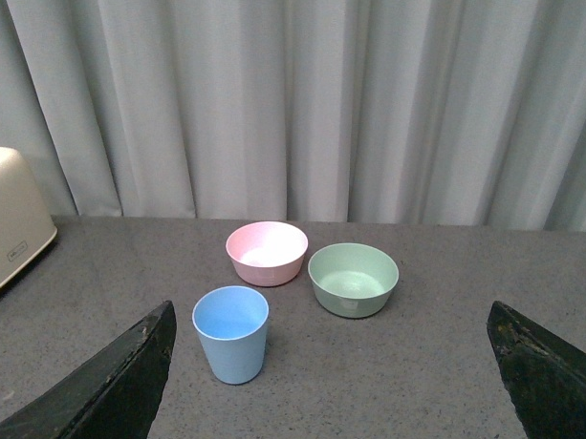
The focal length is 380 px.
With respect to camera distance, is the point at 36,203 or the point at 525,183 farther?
the point at 525,183

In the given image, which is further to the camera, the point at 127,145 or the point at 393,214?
the point at 393,214

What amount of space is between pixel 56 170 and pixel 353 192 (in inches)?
21.18

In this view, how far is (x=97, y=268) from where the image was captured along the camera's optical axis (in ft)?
1.903

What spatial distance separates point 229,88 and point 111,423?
1.901ft

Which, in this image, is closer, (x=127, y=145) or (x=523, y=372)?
(x=523, y=372)

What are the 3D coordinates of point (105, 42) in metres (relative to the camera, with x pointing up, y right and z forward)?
(0.264, -0.279, 0.566)

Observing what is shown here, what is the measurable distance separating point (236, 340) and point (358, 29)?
0.477 m

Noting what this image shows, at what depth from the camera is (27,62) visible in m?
0.559

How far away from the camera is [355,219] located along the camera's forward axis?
2.434ft

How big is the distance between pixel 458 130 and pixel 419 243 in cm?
20.4

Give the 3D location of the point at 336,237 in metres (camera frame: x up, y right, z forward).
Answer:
(-0.031, 0.076, 0.670)

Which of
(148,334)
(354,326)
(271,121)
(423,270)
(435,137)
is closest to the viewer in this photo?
(148,334)

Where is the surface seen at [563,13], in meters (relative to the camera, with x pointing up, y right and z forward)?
(0.295, 0.388, 0.547)

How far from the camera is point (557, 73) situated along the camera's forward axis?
1.912 feet

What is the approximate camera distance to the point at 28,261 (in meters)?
0.562

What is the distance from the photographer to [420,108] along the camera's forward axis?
612mm

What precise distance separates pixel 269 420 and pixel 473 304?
31.4 cm

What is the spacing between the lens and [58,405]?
0.064 m

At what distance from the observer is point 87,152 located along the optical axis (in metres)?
0.642

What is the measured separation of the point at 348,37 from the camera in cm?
55.1

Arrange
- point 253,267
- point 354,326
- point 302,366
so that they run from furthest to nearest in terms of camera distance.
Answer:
point 253,267 → point 354,326 → point 302,366

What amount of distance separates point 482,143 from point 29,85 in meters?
0.738
